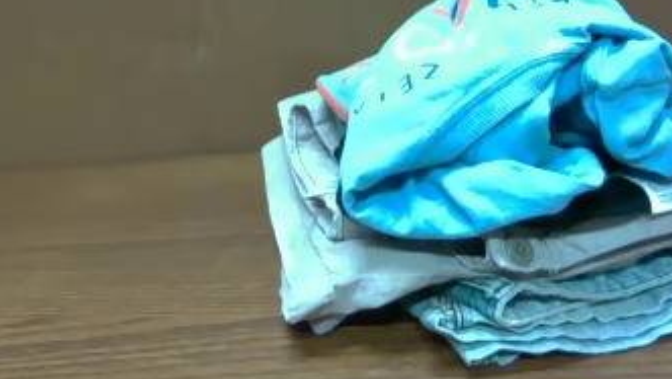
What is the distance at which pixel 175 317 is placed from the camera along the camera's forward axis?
0.412 meters

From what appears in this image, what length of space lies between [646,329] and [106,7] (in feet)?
1.551

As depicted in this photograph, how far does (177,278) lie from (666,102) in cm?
30.7

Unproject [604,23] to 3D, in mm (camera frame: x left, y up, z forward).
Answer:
(-123, 78, 329)

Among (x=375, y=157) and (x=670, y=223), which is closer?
(x=375, y=157)

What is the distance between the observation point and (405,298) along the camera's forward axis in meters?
0.380

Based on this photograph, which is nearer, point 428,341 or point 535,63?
point 535,63

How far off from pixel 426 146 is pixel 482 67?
0.047 meters

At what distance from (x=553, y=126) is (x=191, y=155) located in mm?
391

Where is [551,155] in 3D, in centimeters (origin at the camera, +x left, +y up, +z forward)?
(-10.3, 1.7, 33.9)

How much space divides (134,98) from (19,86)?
0.115 m

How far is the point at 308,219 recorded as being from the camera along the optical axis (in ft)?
1.439

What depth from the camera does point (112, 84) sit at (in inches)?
23.58

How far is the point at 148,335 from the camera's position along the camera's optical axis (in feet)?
1.299

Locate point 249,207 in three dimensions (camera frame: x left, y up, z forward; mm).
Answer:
(72, -15, 536)

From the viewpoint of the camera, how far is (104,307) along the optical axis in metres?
0.423

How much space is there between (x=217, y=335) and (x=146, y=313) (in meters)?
0.055

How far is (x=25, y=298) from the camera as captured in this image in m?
0.434

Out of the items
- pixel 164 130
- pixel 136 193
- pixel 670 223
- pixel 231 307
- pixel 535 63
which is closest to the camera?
pixel 535 63

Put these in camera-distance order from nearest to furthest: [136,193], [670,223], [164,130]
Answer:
[670,223], [136,193], [164,130]

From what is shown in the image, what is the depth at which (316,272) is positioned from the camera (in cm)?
38.4

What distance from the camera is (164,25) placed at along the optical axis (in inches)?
22.49

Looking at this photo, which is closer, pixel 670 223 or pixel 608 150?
pixel 608 150
